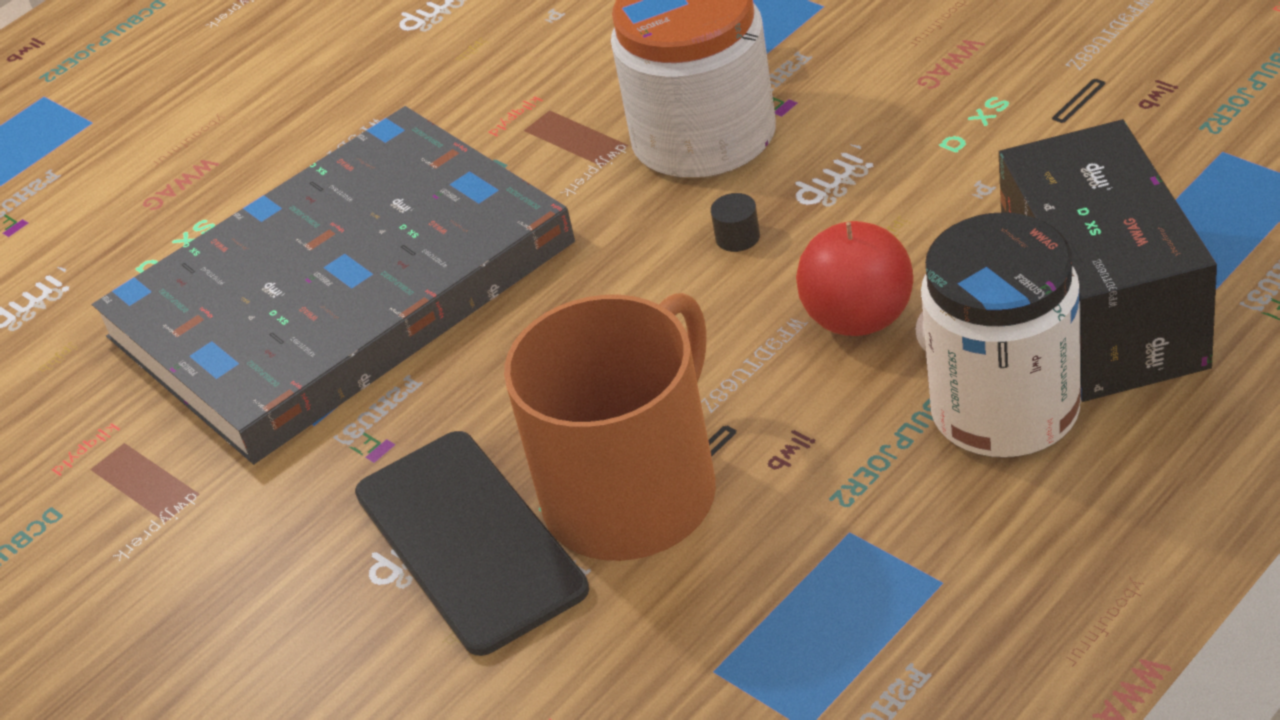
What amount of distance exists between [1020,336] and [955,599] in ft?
0.421

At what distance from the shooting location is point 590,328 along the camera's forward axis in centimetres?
104.7

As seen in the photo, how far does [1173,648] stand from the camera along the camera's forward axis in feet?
3.113

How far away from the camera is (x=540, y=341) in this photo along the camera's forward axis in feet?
3.400

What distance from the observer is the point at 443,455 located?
1099mm

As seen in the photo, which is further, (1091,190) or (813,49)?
(813,49)

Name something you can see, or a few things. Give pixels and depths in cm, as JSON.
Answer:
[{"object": "jar", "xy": [1002, 334], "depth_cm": 98.5}]

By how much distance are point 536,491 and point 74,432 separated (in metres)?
0.293

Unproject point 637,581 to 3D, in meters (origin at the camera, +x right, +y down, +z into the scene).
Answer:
(-0.001, 0.109, 1.027)

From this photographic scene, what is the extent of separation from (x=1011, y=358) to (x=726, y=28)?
294 millimetres

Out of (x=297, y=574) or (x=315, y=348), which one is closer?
(x=297, y=574)

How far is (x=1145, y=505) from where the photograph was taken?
101.2 centimetres

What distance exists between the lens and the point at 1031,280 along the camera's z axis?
3.225 feet

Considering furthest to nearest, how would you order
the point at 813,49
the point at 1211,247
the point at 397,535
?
the point at 813,49 > the point at 1211,247 > the point at 397,535

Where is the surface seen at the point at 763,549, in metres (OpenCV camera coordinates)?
(0.061, 0.094, 1.029)

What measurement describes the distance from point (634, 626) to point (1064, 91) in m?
0.458

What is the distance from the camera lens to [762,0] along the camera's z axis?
4.487ft

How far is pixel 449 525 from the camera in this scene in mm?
1062
